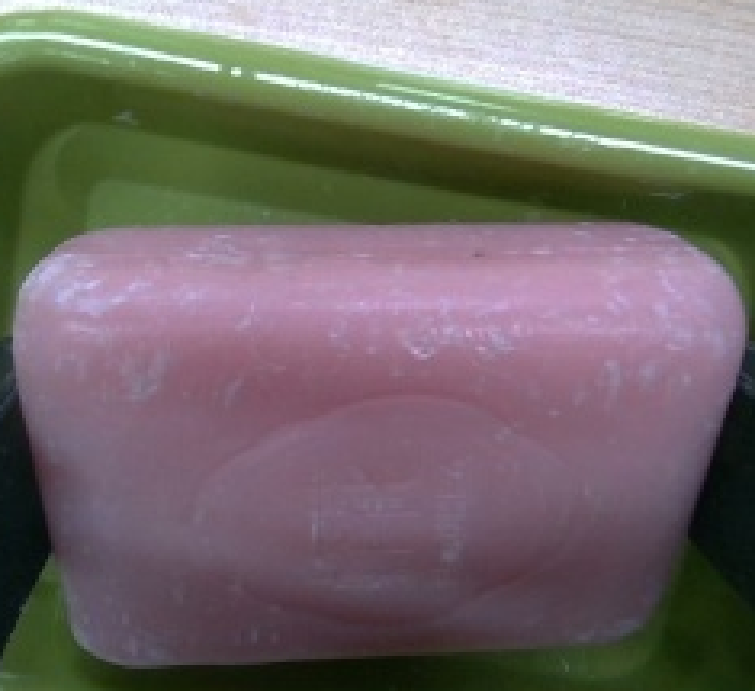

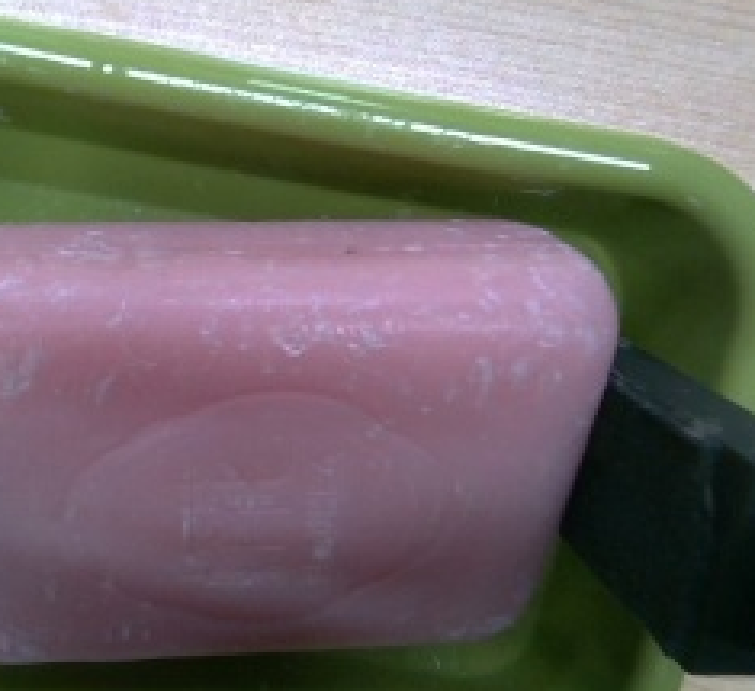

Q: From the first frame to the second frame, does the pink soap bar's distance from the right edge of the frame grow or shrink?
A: grow
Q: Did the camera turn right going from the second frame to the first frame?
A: no
